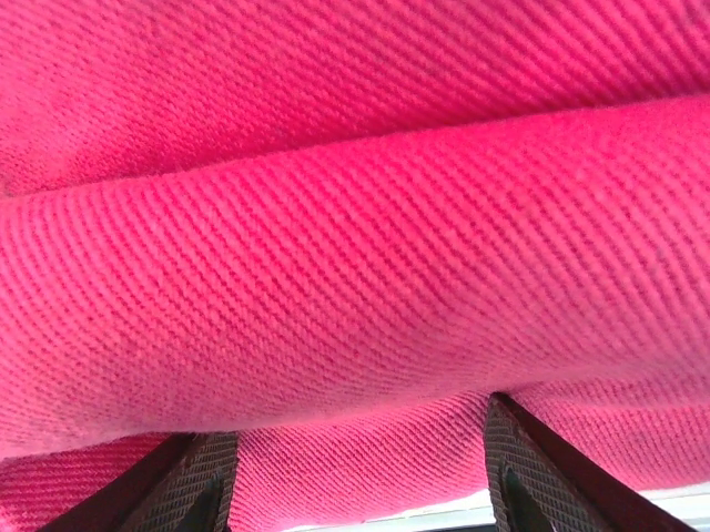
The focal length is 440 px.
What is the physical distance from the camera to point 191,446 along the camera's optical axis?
2.80 inches

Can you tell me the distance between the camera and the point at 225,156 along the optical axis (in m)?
0.066

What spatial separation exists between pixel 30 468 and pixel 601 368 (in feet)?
0.332

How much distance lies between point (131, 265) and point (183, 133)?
0.071 feet

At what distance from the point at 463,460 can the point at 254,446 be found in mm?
47

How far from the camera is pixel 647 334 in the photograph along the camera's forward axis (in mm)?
58

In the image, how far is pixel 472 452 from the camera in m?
0.097

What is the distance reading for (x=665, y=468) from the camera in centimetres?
9.4

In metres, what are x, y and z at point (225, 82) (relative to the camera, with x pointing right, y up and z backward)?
(-0.018, 0.026, -0.061)

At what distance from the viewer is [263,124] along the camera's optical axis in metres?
0.063

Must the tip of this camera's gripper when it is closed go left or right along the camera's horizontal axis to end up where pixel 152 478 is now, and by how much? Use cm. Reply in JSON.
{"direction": "left", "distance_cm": 3.0}

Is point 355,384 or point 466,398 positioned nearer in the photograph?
point 355,384

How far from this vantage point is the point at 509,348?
0.062 metres

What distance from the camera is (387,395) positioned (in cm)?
6.8

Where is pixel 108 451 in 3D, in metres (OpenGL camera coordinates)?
(-0.046, -0.034, -0.081)

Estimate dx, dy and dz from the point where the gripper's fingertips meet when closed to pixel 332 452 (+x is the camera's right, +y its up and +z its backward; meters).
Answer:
(-0.006, -0.008, -0.001)

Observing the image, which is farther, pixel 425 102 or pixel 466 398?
pixel 466 398

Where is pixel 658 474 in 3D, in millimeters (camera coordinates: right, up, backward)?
(68, -46, -96)

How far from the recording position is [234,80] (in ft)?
0.198

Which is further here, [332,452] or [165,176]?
[332,452]

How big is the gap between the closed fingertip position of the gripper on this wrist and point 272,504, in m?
0.030

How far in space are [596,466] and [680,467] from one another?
0.163ft

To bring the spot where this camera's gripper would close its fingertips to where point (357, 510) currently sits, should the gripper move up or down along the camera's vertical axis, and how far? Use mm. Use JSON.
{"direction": "down", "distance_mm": 23}
